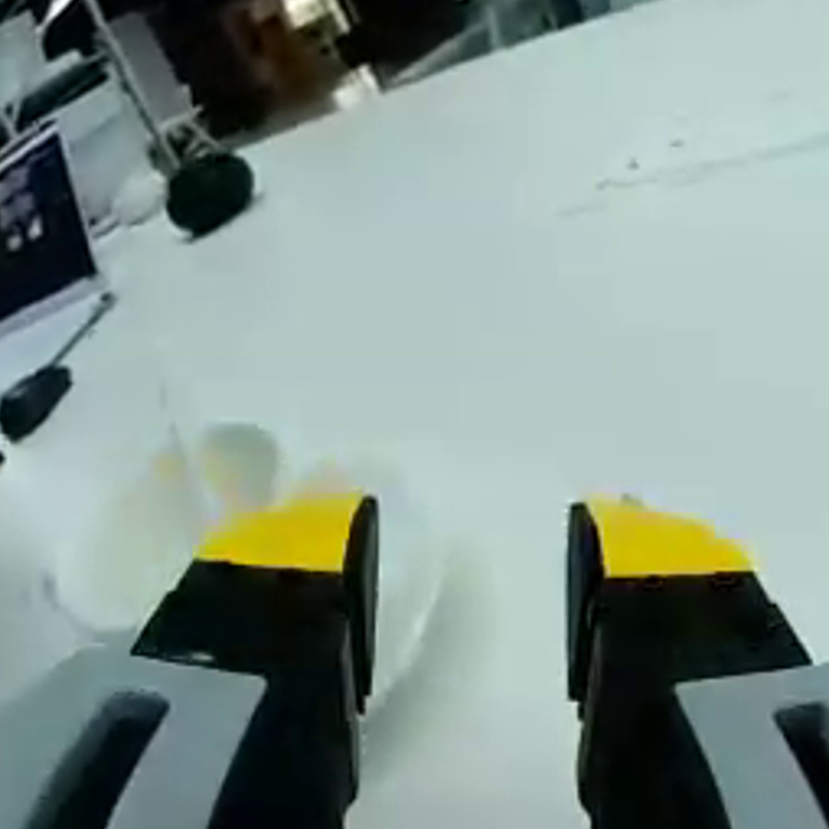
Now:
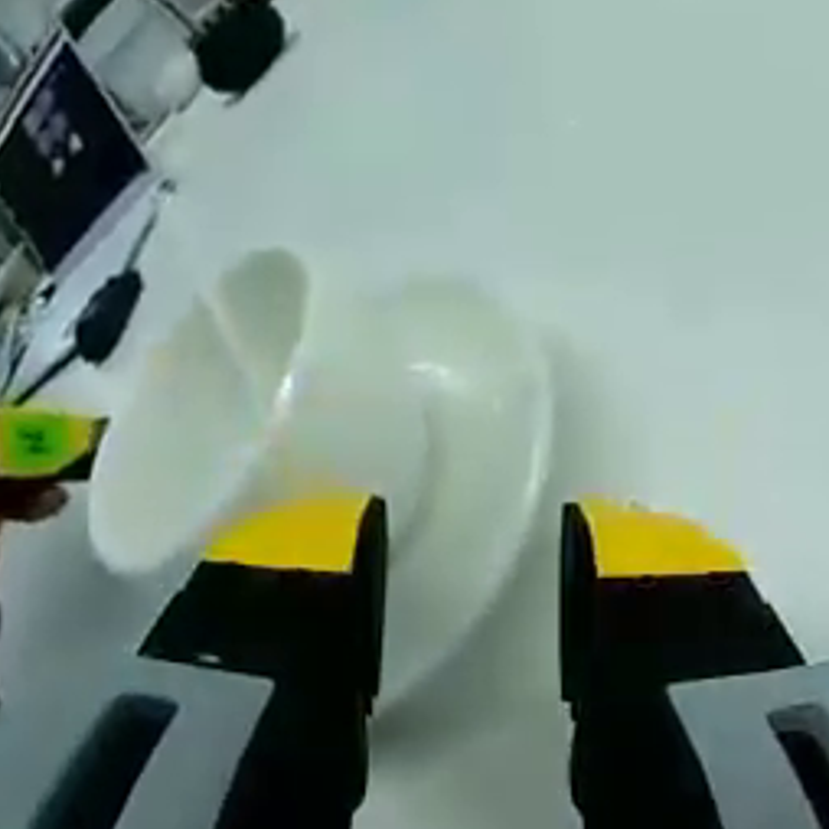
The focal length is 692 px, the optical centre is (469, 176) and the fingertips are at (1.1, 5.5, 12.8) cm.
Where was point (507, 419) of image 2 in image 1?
[411, 572]
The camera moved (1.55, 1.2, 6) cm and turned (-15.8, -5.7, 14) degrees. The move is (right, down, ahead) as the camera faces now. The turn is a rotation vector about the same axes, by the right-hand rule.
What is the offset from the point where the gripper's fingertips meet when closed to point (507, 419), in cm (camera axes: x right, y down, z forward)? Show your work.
Match in image 1: (411, 572)
Lens distortion: too large to triangulate
Estimated depth ≈ 16.9 cm
Right of the camera ≈ 1.0 cm
Down from the camera ≈ 6.2 cm
From the fingertips = (right, down, depth) - fingertips = (1.0, 6.2, 16.9) - (1.1, 5.5, 12.8) = (-0.1, 0.7, 4.1) cm
If I closed now, would that point be between the fingertips? no
